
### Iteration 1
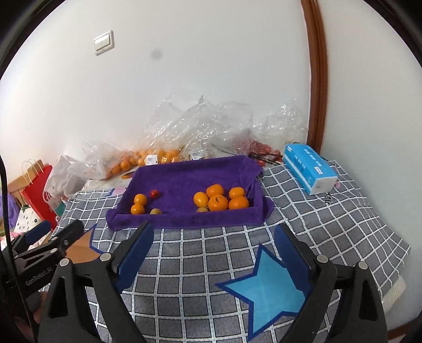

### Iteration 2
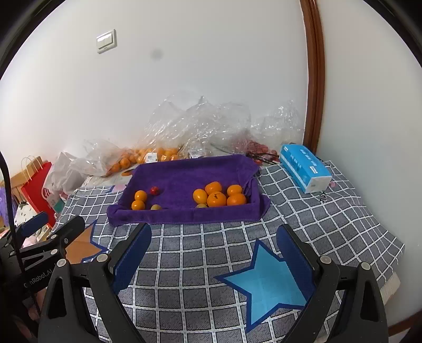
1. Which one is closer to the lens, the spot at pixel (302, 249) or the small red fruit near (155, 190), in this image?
The spot at pixel (302, 249)
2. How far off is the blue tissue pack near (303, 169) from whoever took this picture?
Approx. 36.1 cm
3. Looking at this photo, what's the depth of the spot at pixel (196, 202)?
Approx. 36.8 cm
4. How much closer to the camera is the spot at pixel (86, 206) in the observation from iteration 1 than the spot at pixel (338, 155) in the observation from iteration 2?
8.7 cm
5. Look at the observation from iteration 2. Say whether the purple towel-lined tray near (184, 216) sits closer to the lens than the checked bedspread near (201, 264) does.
No
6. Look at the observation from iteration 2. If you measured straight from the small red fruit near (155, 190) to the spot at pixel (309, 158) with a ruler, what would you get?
Approx. 42.3 cm
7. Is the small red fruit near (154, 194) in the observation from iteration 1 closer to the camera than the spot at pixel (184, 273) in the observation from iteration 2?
No
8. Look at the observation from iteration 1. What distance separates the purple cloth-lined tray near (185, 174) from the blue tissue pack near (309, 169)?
Approx. 33.7 cm
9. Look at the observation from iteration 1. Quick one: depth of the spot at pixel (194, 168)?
Approx. 47.5 cm
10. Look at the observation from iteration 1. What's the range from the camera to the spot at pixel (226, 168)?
Approx. 46.9 cm
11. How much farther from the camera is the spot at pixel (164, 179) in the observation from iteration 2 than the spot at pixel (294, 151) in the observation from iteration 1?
7.0 cm
